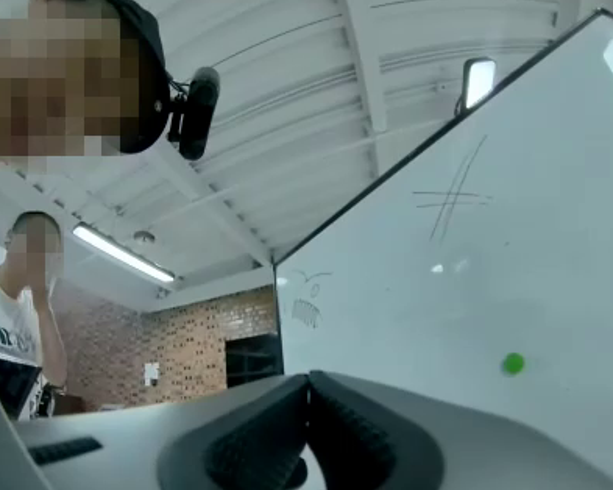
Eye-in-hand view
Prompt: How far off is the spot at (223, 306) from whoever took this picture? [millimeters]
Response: 2948 mm.

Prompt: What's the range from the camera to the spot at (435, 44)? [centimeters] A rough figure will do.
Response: 117 cm.

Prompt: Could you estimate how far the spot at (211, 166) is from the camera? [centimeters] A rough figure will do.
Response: 186 cm.

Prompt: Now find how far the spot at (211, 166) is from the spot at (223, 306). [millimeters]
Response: 1852 mm.

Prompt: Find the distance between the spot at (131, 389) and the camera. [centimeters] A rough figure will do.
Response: 278 cm.

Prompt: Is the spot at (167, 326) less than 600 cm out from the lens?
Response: Yep.

